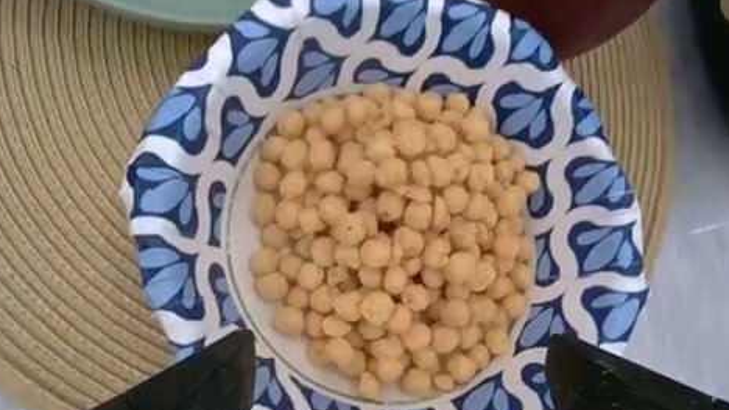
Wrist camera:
Prompt: How far should the end effector advance along its axis to be level with the bowl located at (388, 240)? Don't use digits.
Response: Eight centimetres

